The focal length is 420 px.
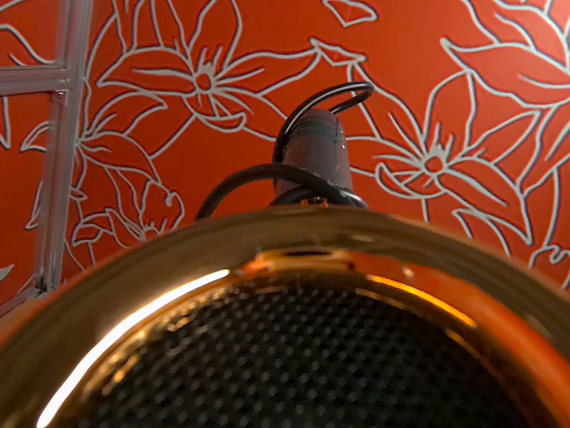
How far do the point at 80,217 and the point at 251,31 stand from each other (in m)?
0.488

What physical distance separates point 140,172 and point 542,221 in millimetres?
706

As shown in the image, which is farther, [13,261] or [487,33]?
[13,261]

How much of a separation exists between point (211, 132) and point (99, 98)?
219mm

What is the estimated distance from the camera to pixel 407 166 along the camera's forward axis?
692 mm

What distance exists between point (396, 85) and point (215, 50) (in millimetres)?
303

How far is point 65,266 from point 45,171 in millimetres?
205

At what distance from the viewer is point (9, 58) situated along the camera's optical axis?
0.642 meters

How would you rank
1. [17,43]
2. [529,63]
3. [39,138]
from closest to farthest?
[529,63], [17,43], [39,138]

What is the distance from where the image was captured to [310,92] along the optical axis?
69.0 cm

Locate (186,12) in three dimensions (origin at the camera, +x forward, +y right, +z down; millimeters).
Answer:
(696, -161, -312)

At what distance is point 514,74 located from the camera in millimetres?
613

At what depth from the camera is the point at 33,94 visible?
718mm

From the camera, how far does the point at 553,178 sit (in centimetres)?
64.6

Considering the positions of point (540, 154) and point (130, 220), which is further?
point (130, 220)

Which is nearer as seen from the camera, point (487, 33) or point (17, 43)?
point (487, 33)

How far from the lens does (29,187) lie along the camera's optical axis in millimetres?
785

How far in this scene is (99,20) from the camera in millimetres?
733

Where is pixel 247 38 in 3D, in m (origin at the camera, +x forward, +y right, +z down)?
(0.686, -0.060, -0.270)

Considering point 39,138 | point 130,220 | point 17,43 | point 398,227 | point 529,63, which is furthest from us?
point 130,220

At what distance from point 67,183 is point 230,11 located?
1.458 ft

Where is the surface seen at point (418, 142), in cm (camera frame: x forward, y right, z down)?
(67.6, 21.9, -11.1)

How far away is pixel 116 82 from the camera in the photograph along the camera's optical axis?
761 mm
